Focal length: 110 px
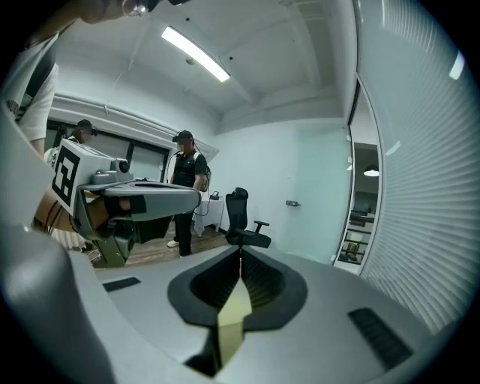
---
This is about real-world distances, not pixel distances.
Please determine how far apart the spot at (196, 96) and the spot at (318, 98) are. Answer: roughly 2.74 m
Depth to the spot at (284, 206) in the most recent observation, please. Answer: roughly 1.71 m
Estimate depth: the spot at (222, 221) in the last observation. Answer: roughly 2.60 m
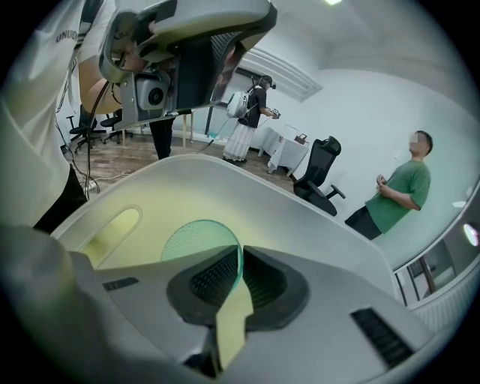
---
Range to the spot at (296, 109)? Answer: roughly 2.17 m
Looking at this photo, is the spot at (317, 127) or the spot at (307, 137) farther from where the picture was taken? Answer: the spot at (307, 137)
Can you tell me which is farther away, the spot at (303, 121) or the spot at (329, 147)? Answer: the spot at (303, 121)
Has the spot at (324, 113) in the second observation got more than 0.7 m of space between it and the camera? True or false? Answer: true
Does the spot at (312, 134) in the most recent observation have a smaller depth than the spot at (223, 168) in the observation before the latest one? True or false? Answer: true
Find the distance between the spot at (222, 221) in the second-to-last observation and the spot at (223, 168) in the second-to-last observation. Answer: roughly 1.22 m
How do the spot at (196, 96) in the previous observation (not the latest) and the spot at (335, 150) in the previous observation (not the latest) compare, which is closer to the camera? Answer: the spot at (335, 150) in the previous observation (not the latest)
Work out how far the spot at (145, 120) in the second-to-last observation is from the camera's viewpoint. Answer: roughly 1.33 m
